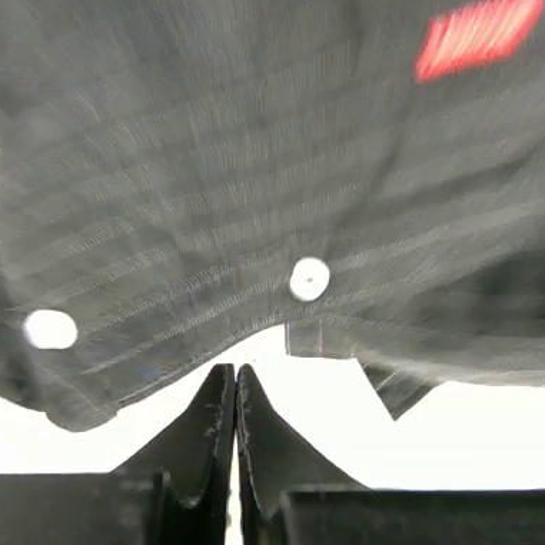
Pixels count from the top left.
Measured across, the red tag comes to eighteen millimetres.
